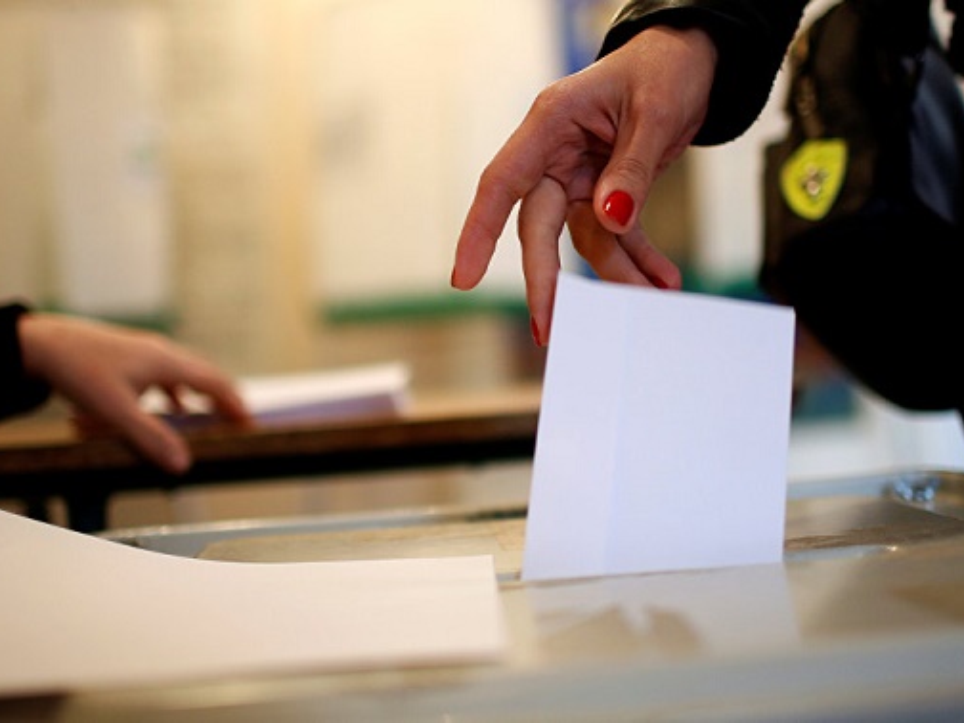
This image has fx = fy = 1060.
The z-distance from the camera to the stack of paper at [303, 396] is 35 inches.
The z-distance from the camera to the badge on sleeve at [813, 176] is 23 inches.
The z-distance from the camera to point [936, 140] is 22 inches.
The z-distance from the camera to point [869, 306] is 24 inches.
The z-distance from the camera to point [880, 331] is 24 inches.
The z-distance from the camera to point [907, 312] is 23 inches.
